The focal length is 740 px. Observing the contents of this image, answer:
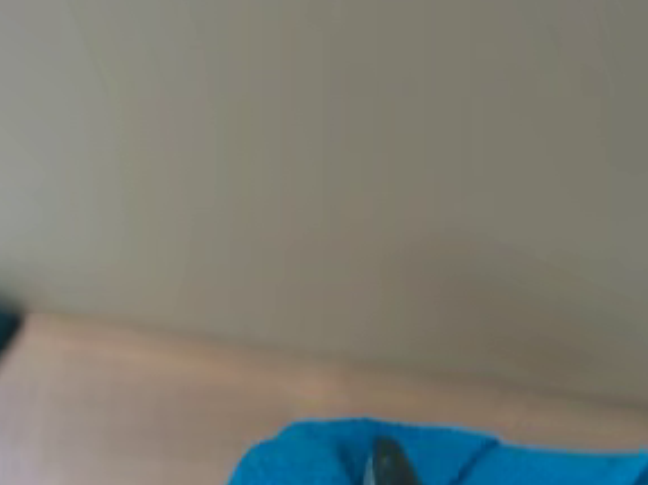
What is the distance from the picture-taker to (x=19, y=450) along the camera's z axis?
559mm

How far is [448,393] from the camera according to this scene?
2.141 ft

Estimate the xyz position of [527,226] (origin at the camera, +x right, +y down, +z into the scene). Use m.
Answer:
(0.140, -0.011, 0.498)

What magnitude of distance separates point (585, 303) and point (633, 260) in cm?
5.8

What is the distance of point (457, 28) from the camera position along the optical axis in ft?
1.26

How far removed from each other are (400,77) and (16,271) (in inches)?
14.03

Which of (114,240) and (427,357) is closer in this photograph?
(114,240)

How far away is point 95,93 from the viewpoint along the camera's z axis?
44.5 cm

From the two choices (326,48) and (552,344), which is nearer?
(326,48)

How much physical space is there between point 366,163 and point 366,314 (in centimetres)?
16.6

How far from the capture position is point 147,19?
401mm

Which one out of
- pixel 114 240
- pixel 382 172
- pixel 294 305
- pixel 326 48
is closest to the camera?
pixel 326 48

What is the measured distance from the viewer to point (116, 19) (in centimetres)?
40.3

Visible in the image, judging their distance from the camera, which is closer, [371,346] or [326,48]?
[326,48]

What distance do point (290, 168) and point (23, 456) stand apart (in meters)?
0.30

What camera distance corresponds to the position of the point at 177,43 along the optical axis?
1.351ft

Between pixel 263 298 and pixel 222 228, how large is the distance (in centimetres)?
8.4

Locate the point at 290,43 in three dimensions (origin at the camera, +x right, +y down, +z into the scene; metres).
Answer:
(-0.019, -0.110, 0.404)

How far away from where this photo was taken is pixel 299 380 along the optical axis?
0.64 meters

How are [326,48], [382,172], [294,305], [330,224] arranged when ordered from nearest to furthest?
[326,48], [382,172], [330,224], [294,305]

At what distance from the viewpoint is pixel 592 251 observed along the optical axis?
511 millimetres

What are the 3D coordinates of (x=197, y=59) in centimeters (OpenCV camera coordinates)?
(-7.2, -10.5, 41.9)

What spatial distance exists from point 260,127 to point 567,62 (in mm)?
184
